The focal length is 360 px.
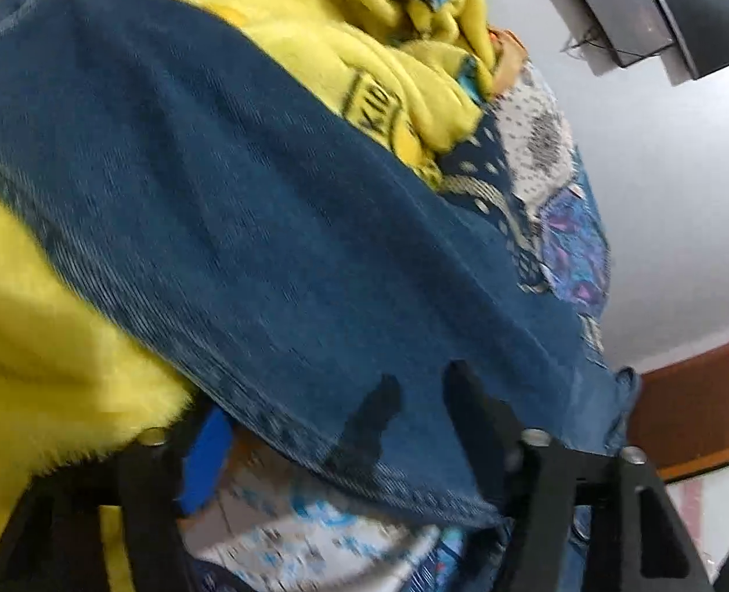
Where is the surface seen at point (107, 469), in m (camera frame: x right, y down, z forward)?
(-0.063, 0.045, 0.064)

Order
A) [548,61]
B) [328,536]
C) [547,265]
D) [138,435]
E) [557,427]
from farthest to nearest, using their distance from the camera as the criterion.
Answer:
[548,61], [547,265], [557,427], [328,536], [138,435]

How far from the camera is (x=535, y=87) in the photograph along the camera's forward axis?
16.00 inches

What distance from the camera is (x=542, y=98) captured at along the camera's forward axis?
42.6 cm

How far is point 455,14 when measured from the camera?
20.7 cm

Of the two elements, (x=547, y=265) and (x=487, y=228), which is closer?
(x=487, y=228)

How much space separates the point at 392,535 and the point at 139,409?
128 millimetres

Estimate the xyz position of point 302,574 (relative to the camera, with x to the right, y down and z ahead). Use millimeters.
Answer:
(-25, 123, 119)

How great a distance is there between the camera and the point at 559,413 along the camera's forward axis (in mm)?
218

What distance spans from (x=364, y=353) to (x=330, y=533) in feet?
0.29

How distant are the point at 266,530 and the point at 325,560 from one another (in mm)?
31

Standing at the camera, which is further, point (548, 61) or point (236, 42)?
point (548, 61)

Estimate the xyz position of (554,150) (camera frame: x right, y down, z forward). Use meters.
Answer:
(0.308, -0.227, 0.479)

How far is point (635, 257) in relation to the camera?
1.44m

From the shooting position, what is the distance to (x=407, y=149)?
0.587 ft

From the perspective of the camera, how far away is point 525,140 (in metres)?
0.43

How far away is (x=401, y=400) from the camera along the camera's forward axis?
122 mm

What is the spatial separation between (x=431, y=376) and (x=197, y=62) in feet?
0.48

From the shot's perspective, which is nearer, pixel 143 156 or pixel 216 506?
pixel 143 156

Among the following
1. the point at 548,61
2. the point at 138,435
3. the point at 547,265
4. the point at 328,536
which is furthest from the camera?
the point at 548,61

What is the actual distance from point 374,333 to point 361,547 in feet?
0.33

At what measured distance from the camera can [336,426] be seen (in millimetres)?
106

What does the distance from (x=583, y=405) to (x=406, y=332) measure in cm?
24.3
